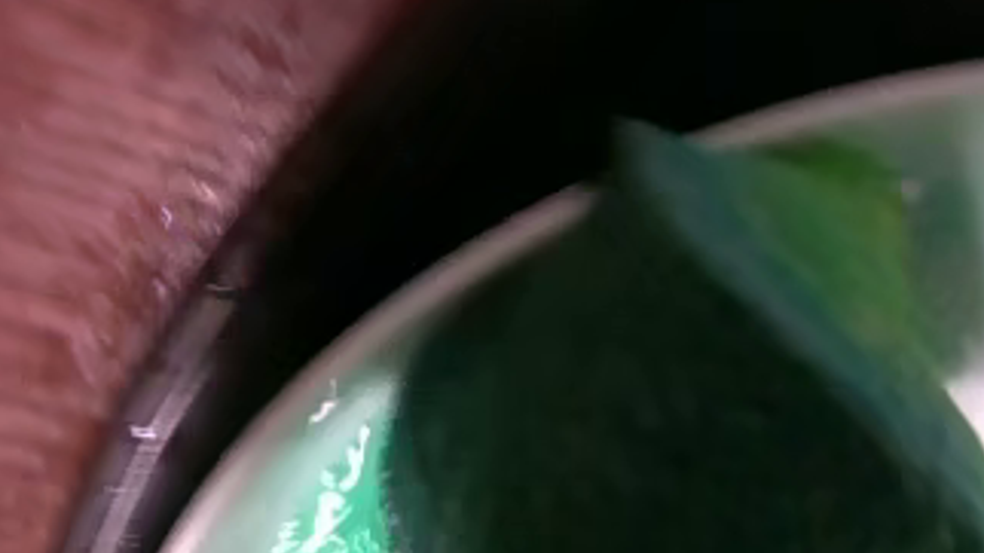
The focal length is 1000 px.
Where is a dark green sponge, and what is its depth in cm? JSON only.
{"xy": [689, 487], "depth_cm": 7.8}
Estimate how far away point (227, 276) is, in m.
0.103
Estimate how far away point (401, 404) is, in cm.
9.4
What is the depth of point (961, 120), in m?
0.087
